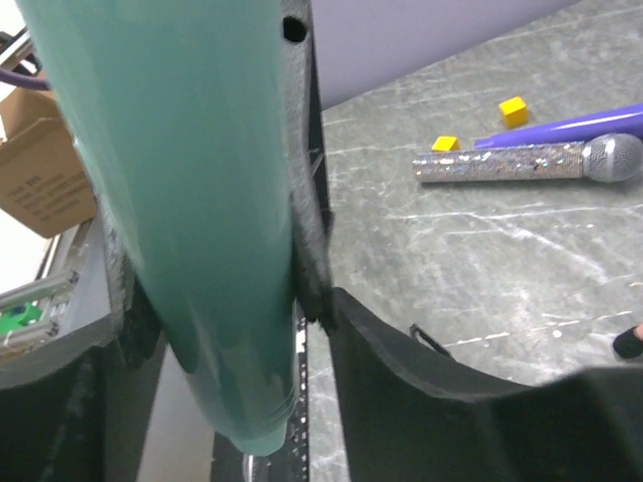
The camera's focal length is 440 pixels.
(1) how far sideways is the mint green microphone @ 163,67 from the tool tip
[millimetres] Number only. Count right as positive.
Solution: -9
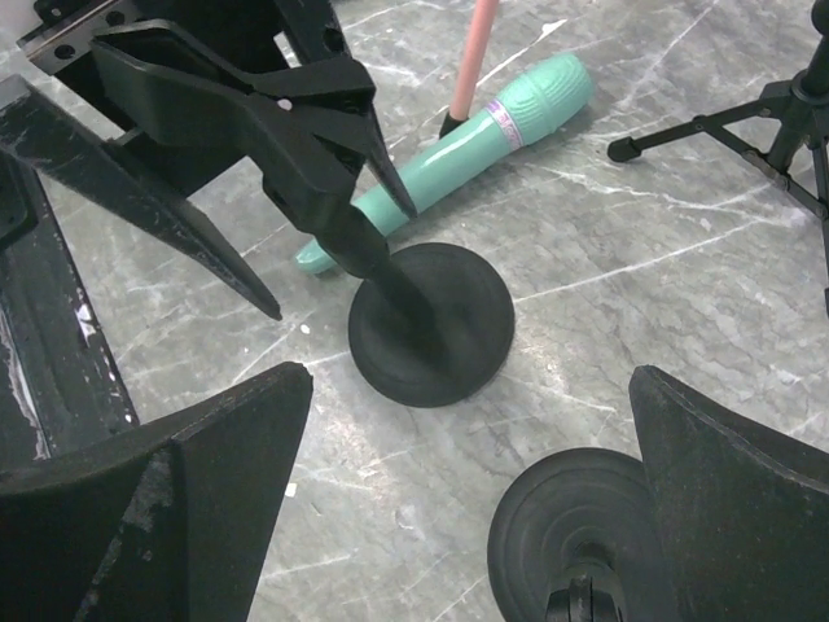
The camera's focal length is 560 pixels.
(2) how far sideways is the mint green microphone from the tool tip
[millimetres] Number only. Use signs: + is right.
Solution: 44
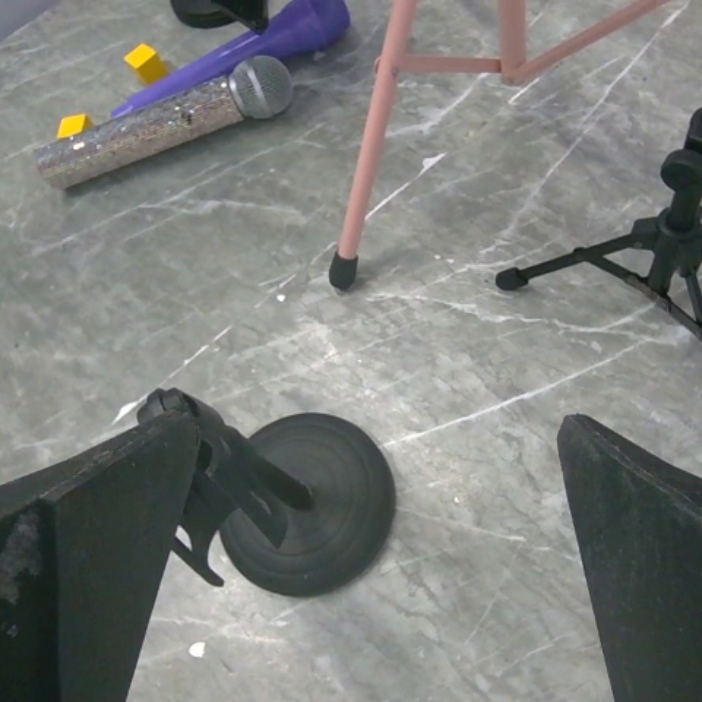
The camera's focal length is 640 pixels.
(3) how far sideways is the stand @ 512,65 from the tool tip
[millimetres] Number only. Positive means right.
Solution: 90
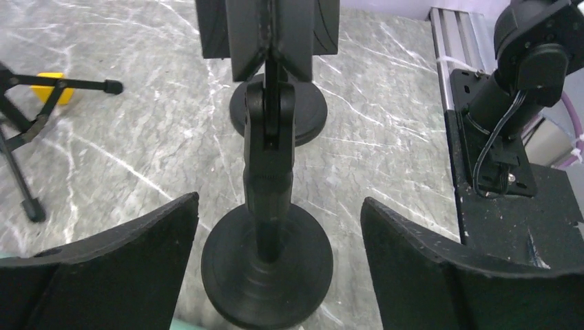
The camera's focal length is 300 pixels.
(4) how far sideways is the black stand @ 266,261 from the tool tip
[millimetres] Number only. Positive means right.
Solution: -13
